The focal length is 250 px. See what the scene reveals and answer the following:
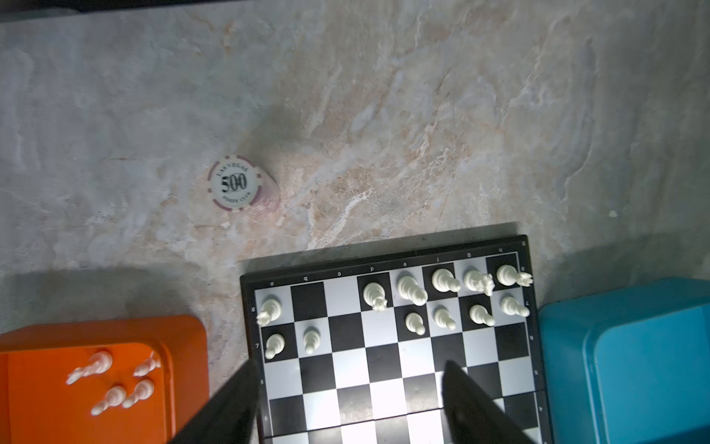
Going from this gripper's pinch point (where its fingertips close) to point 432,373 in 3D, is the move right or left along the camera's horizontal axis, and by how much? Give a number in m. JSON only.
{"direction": "right", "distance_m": 0.079}

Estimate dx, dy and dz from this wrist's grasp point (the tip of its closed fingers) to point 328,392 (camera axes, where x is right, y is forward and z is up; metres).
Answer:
(-0.019, 0.140, -0.093)

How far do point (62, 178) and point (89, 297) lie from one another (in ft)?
0.37

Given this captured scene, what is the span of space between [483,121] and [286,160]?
20.9cm

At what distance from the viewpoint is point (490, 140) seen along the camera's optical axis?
262 millimetres

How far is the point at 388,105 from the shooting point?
0.850 ft

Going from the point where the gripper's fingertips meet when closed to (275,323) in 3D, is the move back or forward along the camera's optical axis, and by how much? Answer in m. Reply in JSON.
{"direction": "forward", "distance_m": 0.139}

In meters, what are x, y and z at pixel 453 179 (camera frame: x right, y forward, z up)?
(0.108, 0.260, 0.048)

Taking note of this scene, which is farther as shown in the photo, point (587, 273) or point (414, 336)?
point (587, 273)

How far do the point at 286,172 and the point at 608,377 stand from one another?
0.32 metres

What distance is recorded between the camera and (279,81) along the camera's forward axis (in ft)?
0.84

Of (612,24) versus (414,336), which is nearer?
(414,336)

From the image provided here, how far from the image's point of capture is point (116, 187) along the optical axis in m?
0.25

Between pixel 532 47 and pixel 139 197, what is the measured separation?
0.43 m

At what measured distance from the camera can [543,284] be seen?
26.1cm

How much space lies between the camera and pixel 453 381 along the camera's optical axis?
8.1cm

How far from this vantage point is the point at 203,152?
0.25 meters

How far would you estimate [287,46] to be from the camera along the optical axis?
10.07 inches

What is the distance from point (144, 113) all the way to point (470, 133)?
33.1 cm

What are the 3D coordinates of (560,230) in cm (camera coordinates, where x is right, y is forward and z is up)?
(22.2, 26.3, -0.2)

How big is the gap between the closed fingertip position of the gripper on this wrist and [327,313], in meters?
0.14

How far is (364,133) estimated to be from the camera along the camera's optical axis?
0.26 meters

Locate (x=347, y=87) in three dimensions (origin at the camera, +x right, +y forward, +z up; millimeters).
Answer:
(-2, 258, 135)

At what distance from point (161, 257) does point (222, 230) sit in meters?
0.06
